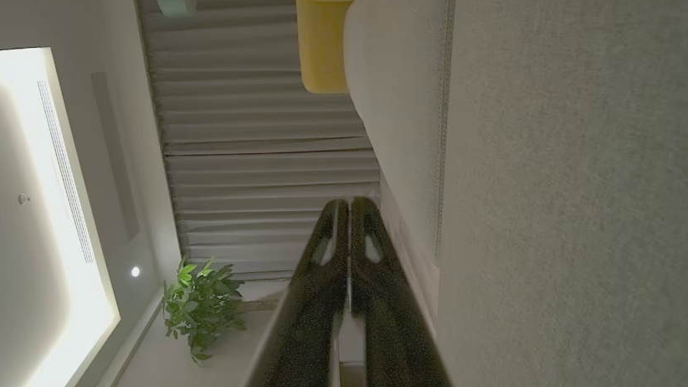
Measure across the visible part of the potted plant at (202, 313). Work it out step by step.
Physical size ≈ 74.6 cm
Edges: (201, 268), (204, 360)
Apparent size = √((204 − 201)² + (360 − 268)²) = 92 px
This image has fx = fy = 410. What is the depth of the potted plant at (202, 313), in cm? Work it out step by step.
Distance from the camera = focal length × physical size / apparent size = 410 × 74.6 / 92 = 332.5 cm
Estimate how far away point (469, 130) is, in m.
0.32
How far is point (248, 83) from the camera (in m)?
3.74
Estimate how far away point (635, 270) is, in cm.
15.4
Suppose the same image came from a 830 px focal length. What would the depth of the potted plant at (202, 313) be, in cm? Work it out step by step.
Distance from the camera = focal length × physical size / apparent size = 830 × 74.6 / 92 = 673.0 cm
